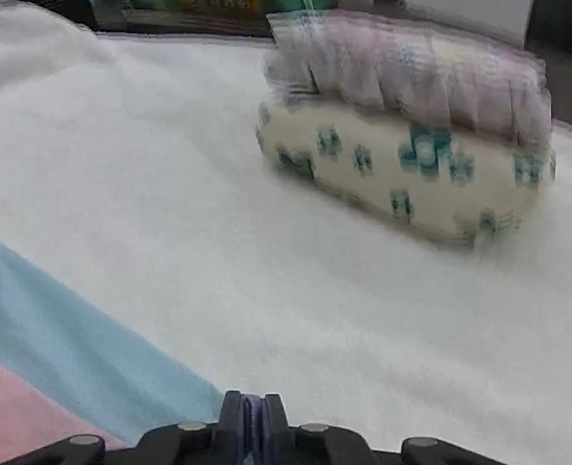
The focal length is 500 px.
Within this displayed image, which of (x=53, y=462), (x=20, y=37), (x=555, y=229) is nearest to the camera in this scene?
(x=53, y=462)

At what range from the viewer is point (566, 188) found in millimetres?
337

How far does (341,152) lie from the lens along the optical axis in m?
0.28

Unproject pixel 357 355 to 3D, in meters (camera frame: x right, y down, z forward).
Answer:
(0.030, 0.051, 0.205)

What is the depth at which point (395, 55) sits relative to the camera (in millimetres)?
246

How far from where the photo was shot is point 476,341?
215 millimetres

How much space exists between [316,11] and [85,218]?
0.46 m

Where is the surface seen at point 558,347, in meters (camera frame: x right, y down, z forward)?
(0.135, 0.053, 0.214)

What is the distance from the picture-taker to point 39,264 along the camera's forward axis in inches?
9.18

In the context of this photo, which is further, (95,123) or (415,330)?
(95,123)

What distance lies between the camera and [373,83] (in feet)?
0.84

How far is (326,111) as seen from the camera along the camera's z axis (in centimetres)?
28.1

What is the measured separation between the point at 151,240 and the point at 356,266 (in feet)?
0.35

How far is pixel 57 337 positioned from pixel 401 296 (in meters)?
0.16

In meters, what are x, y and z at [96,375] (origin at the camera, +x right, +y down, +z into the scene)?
(-0.073, 0.055, 0.178)

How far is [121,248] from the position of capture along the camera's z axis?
0.809 feet

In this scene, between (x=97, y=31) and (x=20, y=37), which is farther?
(x=97, y=31)

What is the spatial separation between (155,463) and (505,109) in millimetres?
225

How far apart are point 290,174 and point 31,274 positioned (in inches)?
6.45

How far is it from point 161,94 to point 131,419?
30.8 cm

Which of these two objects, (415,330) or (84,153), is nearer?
(415,330)

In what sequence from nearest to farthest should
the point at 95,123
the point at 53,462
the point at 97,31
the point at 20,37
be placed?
the point at 53,462, the point at 95,123, the point at 20,37, the point at 97,31

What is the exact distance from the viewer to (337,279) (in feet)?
0.79
